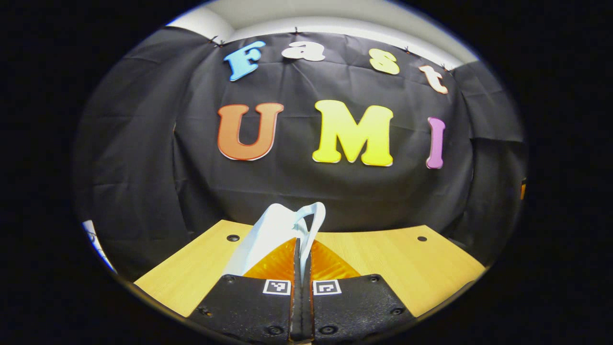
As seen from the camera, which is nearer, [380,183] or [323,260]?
[323,260]

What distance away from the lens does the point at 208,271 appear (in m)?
0.277

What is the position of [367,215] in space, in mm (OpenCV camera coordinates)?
(270, 196, 613)

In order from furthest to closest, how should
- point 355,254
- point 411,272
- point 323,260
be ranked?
point 355,254, point 411,272, point 323,260

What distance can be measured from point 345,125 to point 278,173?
0.349 m

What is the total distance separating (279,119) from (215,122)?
0.326 meters

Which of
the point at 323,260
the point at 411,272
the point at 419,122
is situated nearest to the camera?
the point at 323,260

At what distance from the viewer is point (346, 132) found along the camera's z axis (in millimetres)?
574

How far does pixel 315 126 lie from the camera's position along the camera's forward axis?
0.583m

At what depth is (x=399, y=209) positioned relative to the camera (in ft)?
1.977

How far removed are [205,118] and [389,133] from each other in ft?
2.818

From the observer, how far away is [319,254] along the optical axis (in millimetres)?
108

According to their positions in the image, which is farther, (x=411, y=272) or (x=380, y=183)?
(x=380, y=183)

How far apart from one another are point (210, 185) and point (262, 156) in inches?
11.83

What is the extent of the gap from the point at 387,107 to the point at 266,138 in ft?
1.843

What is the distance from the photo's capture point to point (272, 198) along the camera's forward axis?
61.6 cm

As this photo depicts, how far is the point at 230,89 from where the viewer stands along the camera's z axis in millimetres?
600

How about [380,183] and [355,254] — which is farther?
[380,183]

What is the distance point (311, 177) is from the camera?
0.598 meters

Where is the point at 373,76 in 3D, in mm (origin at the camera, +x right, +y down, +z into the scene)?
(337, -558, 555)

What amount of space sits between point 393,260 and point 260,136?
0.735 meters

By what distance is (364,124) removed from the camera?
56.7cm

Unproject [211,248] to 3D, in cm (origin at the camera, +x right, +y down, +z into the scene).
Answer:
(-31.6, 27.9, 39.0)
